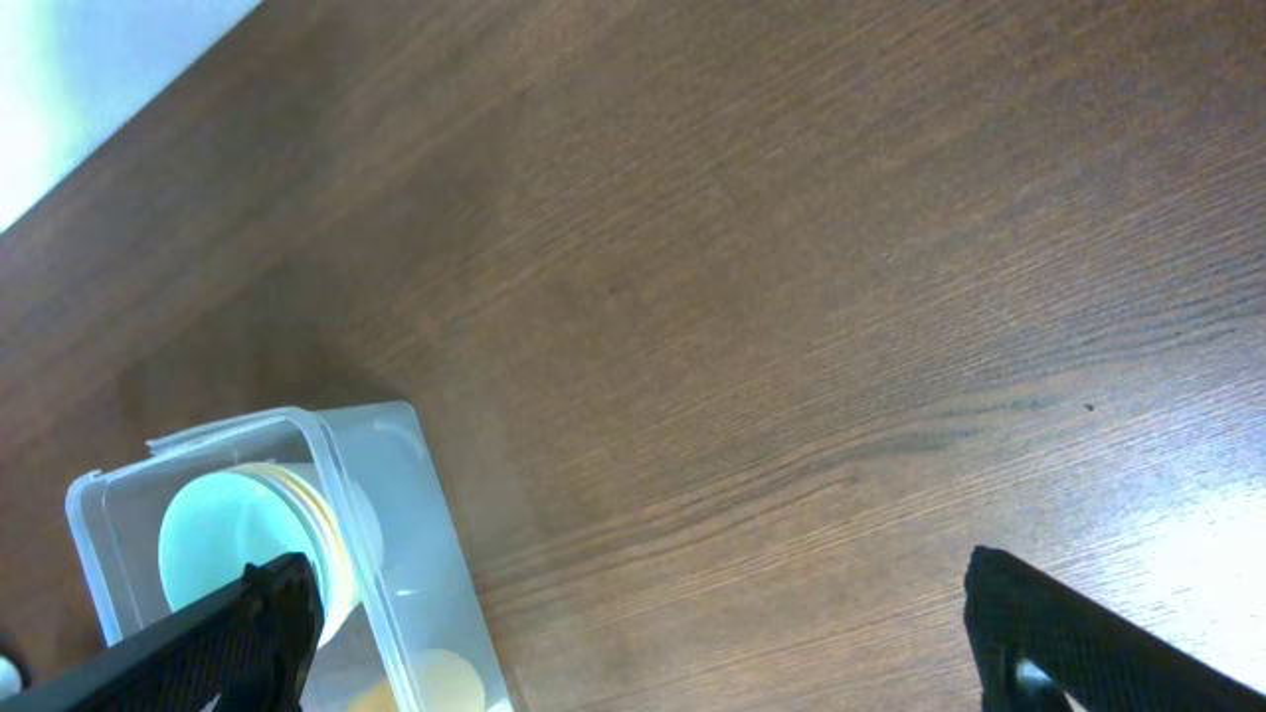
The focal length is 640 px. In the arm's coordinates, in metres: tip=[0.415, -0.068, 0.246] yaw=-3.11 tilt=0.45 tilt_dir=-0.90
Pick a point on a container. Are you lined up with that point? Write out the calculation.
Container: at (416, 616)
Spot straight below the gripper: (766, 387)
Gap right in the picture: about -0.173 m
Gap up in the picture: about -0.121 m
Picture right, in the arm's axes = (cos(yaw), sin(yaw)) = (cos(-3.11), sin(-3.11)) = (-1.000, -0.032)
Picture up, in the arm's axes = (-sin(yaw), cos(yaw)) = (0.032, -1.000)
Move = gap right * picture right + gap up * picture up = -0.173 * (-1.000, -0.032) + (-0.121) * (0.032, -1.000) = (0.169, 0.127) m
Goal = tip + move = (0.415, -0.068) + (0.169, 0.127) = (0.584, 0.059) m
Distance to move = sqrt(0.169^2 + 0.127^2) = 0.211 m
Lined up (within 0.02 m)? 0.211 >= 0.02, so no
